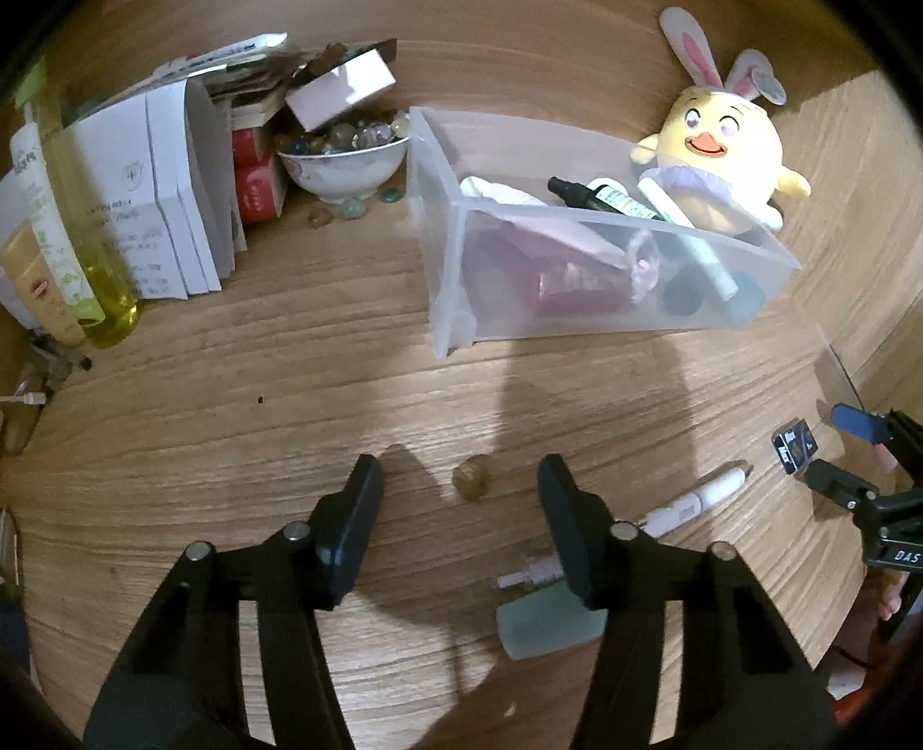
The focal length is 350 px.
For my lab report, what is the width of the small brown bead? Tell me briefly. Just about 0.015 m.
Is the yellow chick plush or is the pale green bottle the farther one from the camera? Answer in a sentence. The yellow chick plush is further.
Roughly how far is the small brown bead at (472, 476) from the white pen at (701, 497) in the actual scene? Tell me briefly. Approximately 0.101 m.
